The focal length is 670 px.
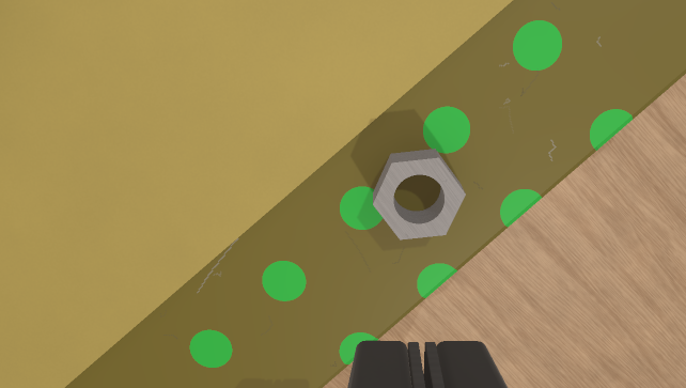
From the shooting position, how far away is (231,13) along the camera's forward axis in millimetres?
211

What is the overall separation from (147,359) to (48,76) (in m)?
0.105

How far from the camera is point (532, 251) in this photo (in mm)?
1096

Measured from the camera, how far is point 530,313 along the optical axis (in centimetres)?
112.6

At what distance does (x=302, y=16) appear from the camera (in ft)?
0.689

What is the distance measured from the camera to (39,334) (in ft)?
0.802

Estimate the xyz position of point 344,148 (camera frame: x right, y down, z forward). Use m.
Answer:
(0.001, -0.015, 0.222)

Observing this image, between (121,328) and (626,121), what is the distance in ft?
0.618

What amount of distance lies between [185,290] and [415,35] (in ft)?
0.387

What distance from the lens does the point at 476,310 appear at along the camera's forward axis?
112.9cm

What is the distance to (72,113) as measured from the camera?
0.222 meters

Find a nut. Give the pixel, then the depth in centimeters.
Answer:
(426, 217), 21.8 centimeters

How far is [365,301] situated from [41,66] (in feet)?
0.432

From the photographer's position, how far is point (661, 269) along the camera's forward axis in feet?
3.591

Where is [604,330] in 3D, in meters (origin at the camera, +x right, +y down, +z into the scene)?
(0.448, 0.235, 1.129)
